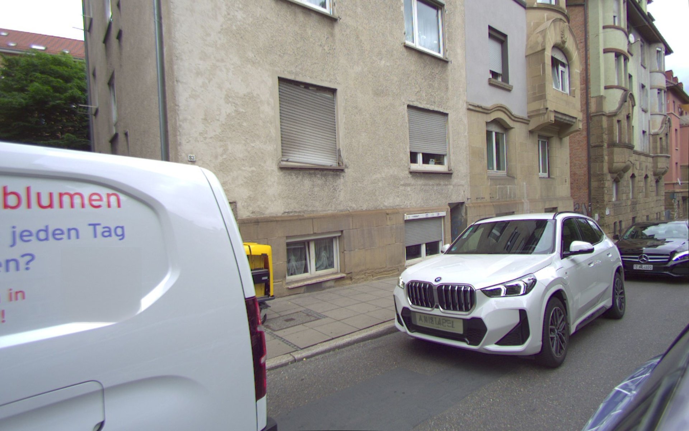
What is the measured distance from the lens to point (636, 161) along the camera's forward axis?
2148 centimetres

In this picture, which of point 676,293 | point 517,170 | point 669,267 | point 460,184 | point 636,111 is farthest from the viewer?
point 636,111

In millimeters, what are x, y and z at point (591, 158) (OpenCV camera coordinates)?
(14395, -2911, 20395)

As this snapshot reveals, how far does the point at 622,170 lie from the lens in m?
21.1

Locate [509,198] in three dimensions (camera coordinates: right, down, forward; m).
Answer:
(6.10, -0.45, 12.79)

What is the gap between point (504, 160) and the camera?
1344 cm

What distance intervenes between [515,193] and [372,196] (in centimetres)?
725

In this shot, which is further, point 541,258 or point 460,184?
point 460,184

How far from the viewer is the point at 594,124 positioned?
20109 mm

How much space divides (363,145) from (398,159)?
1.22 meters

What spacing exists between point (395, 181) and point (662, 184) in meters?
33.1

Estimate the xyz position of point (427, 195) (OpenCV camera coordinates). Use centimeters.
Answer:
(240, -42, 975)

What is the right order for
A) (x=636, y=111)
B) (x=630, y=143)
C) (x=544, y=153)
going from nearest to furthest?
(x=544, y=153), (x=630, y=143), (x=636, y=111)

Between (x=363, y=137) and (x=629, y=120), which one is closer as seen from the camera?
(x=363, y=137)

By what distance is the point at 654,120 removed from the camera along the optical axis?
27639mm

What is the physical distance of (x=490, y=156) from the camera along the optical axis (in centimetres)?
1300

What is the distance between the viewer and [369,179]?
8389mm

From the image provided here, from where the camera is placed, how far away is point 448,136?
34.6 feet

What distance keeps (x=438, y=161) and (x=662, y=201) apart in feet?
96.6

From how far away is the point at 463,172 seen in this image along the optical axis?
10880mm

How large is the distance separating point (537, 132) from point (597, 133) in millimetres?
8687

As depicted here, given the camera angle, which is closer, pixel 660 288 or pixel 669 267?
pixel 660 288

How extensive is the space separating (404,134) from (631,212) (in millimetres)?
21889
